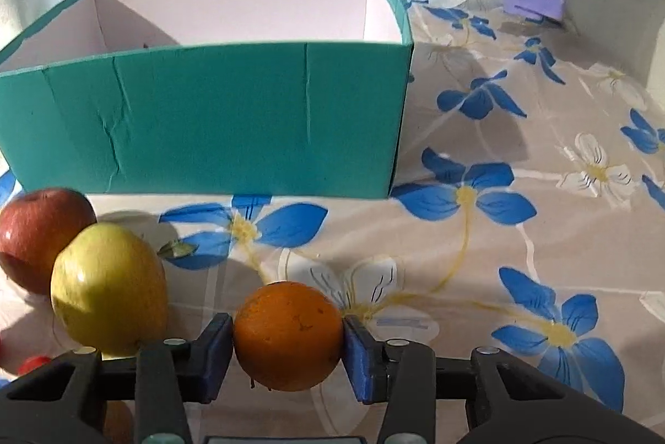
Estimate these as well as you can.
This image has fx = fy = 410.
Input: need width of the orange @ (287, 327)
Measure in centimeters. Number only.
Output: 3.3
